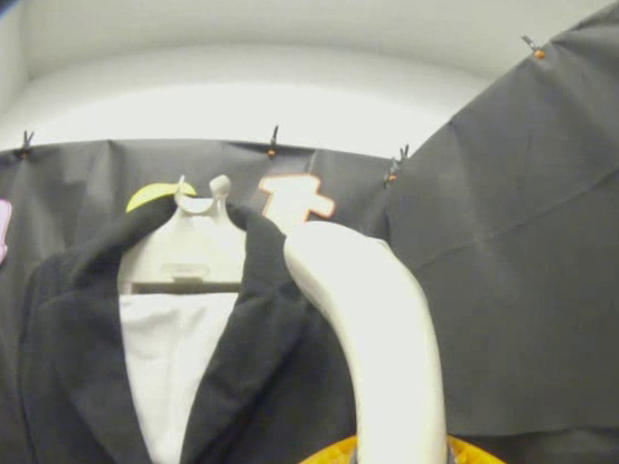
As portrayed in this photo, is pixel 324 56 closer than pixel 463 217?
No

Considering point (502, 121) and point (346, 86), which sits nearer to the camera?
point (502, 121)

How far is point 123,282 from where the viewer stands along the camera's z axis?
31.4 cm

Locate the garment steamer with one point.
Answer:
[384, 379]

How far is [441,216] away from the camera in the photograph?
0.68 metres

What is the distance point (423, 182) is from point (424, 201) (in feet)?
0.18

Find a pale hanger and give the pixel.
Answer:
[187,246]

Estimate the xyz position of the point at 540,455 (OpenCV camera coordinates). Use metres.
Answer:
(0.321, 0.373, 0.346)

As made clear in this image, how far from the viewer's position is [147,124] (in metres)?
0.99

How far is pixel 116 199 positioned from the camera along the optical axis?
0.81 meters

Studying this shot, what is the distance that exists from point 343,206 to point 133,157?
0.62 metres

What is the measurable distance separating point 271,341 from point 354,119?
3.568ft

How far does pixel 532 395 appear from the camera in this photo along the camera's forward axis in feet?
1.25

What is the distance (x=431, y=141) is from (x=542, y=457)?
774mm

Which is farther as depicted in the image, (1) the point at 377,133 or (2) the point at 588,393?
(1) the point at 377,133

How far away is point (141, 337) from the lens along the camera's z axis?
0.901ft

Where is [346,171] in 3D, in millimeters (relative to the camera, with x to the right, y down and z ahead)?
(100, -204, 1048)

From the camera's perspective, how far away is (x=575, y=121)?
16.00 inches

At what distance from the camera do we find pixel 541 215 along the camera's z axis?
1.462ft

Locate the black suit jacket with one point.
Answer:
[84,387]
